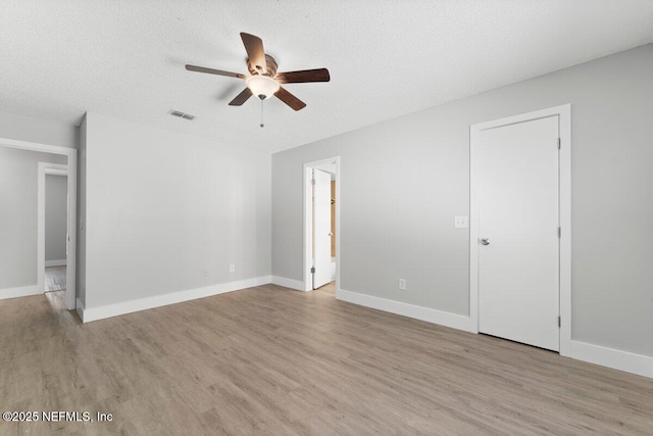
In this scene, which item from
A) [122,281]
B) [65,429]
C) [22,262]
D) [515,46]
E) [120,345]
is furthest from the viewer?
[22,262]

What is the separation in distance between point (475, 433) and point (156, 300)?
12.9ft

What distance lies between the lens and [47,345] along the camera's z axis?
259 centimetres

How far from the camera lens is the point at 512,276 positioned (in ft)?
8.68

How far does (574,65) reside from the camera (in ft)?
7.64

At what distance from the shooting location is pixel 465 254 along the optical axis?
115 inches

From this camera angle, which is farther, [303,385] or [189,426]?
[303,385]

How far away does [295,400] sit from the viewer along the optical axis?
1.79 m

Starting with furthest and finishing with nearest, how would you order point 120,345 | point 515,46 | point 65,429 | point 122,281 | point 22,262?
point 22,262 → point 122,281 → point 120,345 → point 515,46 → point 65,429

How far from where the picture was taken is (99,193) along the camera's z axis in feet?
10.9

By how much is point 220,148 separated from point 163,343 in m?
3.04

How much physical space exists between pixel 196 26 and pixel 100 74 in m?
1.30

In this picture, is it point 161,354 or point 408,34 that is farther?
point 161,354

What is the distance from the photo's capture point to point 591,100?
227cm

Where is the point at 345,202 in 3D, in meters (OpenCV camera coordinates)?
(0.29, -0.23, 4.03)

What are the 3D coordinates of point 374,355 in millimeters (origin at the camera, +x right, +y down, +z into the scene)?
(436, 1239, 2395)

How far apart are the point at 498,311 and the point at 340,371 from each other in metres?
1.76

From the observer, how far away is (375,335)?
2.82 metres

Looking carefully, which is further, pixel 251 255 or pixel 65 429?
pixel 251 255

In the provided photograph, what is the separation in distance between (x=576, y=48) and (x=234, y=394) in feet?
12.0

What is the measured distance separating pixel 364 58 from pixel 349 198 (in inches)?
80.9

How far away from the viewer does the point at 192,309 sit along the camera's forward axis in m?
3.63

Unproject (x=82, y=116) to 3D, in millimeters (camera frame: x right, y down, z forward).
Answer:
(-3115, -1287, 3393)
